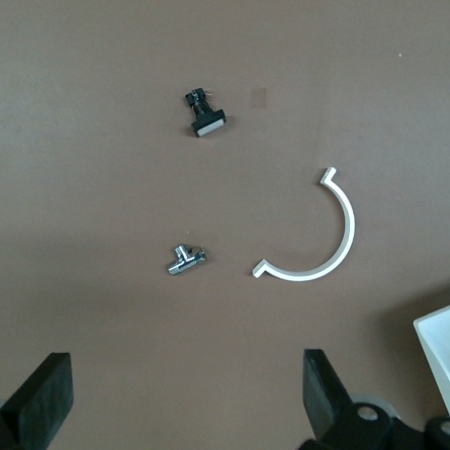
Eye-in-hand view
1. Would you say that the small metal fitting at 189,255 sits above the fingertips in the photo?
yes
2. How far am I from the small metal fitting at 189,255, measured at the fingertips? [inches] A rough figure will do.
roughly 16 in
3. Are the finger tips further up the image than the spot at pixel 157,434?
yes
